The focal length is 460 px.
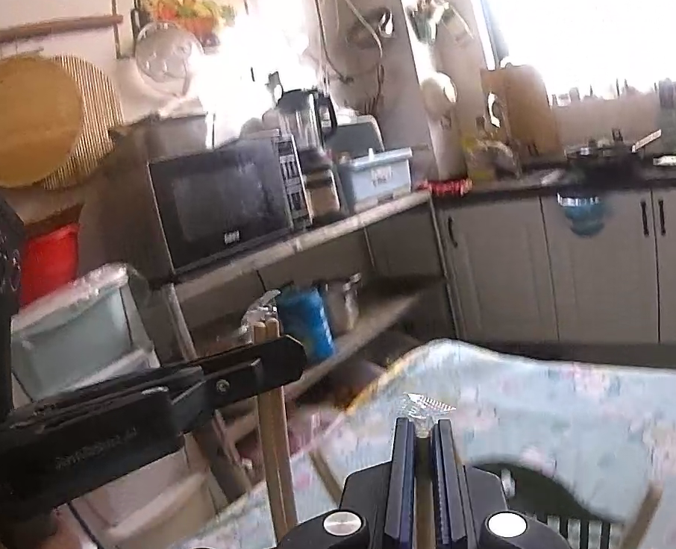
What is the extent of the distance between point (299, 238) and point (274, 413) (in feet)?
3.57

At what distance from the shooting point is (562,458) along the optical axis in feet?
1.43

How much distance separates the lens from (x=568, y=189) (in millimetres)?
1422

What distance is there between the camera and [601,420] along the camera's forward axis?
471mm

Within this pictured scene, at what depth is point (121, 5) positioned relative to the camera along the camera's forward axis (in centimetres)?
118.0

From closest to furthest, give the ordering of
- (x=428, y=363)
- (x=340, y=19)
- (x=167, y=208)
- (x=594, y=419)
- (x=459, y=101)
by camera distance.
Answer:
1. (x=594, y=419)
2. (x=428, y=363)
3. (x=167, y=208)
4. (x=340, y=19)
5. (x=459, y=101)

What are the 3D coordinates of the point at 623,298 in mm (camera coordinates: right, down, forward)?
(1024, 70, 1426)

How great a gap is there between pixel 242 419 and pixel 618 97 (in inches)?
77.87

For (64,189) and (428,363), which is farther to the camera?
(64,189)

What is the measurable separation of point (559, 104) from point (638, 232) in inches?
33.64

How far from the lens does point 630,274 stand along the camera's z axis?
138.1 cm

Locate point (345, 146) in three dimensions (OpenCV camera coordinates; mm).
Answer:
(16, -488, 1709)

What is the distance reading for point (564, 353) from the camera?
1.61m

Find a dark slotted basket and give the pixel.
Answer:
(568, 510)

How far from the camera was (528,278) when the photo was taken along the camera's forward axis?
164.5 centimetres

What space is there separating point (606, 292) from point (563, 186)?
0.42 metres

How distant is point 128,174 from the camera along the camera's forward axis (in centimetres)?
99.7

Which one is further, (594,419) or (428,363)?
(428,363)
